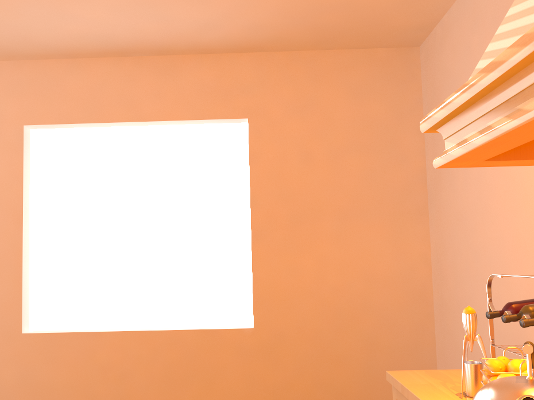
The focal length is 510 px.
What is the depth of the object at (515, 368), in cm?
142.9
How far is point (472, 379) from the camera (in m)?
1.60
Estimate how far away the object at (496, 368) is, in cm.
146.1
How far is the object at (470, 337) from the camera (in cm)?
165.5
